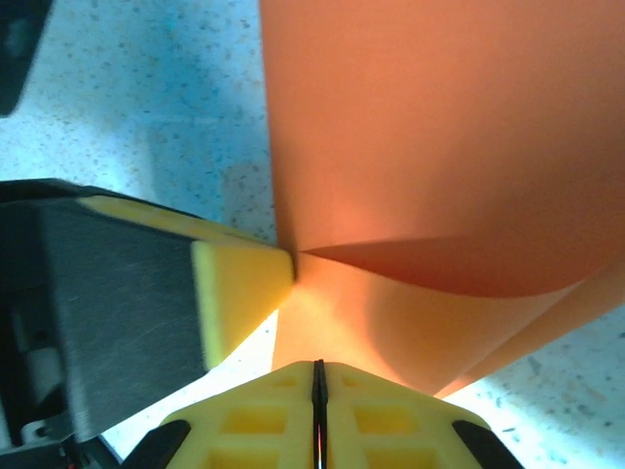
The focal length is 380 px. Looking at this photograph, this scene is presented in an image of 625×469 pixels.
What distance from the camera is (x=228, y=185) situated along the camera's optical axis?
14.2cm

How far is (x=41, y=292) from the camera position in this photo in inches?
3.46

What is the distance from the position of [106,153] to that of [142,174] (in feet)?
0.118

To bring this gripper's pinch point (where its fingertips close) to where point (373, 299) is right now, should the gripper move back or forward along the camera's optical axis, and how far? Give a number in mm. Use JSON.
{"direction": "forward", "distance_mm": 18}

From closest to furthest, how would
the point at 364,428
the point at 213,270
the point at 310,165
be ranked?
the point at 364,428 < the point at 213,270 < the point at 310,165

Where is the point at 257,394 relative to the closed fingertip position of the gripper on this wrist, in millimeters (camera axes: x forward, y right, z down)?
(-21, -12, -5)

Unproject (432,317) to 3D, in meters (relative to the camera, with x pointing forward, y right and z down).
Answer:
(0.100, 0.031, 0.021)

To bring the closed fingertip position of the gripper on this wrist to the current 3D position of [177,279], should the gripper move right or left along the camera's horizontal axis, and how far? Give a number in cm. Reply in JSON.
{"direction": "left", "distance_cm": 3.5}

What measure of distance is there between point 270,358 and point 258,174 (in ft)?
0.230

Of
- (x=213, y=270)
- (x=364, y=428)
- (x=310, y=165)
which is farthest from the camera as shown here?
(x=310, y=165)

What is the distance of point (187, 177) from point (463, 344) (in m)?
0.121

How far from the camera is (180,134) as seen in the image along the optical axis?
0.509 feet

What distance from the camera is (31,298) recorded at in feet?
0.288

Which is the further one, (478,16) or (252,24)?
(252,24)

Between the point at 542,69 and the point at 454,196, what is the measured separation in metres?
0.031

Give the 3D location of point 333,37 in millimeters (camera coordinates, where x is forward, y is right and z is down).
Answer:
(102, 5, -54)

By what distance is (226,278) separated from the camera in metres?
0.099

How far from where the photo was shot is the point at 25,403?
0.095m

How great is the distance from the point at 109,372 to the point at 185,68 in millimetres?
111

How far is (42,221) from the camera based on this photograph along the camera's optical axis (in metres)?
0.081

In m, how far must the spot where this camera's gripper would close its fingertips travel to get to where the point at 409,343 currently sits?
0.029

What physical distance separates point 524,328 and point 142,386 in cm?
9.3

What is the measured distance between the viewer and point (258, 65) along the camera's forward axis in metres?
0.121

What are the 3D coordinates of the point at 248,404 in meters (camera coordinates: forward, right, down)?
(0.070, -0.012, 0.030)

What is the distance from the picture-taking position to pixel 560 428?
0.284 ft

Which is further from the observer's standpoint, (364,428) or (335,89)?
(335,89)
